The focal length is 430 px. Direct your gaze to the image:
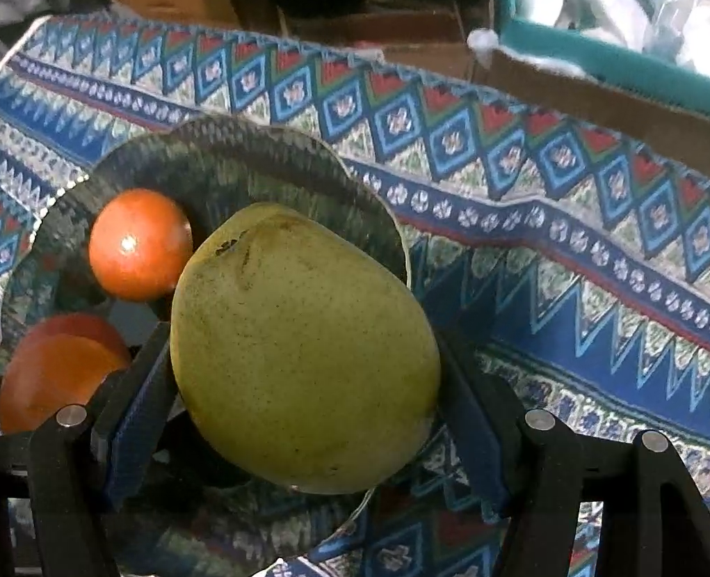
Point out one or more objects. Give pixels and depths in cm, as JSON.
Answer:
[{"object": "patterned blue tablecloth", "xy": [567, 218], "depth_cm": 19.0}, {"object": "teal crate", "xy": [651, 66], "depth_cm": 25.9}]

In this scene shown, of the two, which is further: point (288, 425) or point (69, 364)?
point (69, 364)

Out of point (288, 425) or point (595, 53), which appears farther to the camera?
point (595, 53)

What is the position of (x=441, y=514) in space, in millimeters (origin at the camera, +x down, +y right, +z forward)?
(97, 39, 164)

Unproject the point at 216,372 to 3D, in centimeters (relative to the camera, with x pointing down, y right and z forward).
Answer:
(1.8, -2.7, 8.3)

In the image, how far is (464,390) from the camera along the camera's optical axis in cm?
9.2

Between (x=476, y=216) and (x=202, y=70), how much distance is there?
219 mm

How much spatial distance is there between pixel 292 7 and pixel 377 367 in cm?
76.1

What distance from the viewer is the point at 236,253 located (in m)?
0.086

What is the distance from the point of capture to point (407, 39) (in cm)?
56.1

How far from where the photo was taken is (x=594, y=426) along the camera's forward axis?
17.5 centimetres

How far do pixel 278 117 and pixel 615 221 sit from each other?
0.691 ft

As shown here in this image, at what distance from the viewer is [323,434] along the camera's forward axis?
83 millimetres

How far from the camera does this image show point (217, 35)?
0.272 m

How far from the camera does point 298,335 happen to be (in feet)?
0.264

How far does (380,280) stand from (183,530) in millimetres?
193

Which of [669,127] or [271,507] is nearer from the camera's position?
[271,507]

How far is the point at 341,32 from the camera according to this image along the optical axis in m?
0.600
